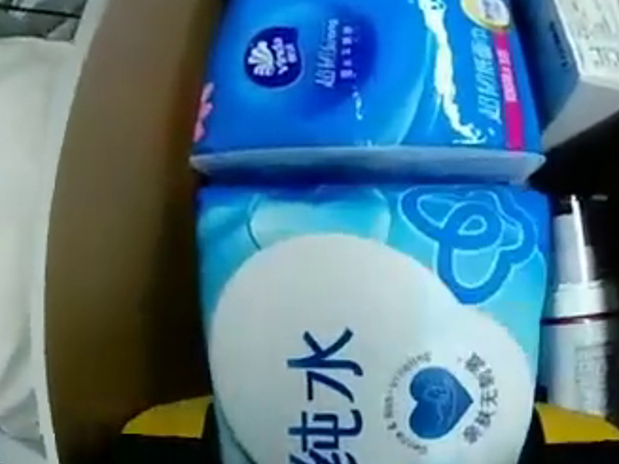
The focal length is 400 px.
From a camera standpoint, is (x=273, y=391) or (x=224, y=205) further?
(x=224, y=205)

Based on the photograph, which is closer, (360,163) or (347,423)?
(347,423)

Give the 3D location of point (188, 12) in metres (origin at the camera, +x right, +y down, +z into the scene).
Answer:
(-0.045, -0.076, 0.121)

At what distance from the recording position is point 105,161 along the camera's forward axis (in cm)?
8.7

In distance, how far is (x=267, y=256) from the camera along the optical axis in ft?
0.281

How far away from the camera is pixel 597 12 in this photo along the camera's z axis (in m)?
0.081

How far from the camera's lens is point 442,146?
9.0 centimetres

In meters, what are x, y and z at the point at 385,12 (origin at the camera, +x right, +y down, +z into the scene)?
(0.019, -0.061, 0.097)

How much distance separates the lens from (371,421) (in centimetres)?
7.5

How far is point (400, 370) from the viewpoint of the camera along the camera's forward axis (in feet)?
0.251

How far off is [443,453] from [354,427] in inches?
0.80

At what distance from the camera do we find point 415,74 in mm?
92

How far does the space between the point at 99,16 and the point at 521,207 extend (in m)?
0.117

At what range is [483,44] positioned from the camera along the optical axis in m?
0.092

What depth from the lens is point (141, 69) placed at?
9.9cm

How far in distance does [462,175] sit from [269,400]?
72mm

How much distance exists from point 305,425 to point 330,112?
72mm

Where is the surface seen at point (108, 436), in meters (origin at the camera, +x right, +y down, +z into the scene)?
(-0.050, 0.048, 0.078)

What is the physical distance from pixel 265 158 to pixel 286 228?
0.065 ft

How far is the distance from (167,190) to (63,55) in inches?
11.40

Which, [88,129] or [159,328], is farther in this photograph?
[159,328]
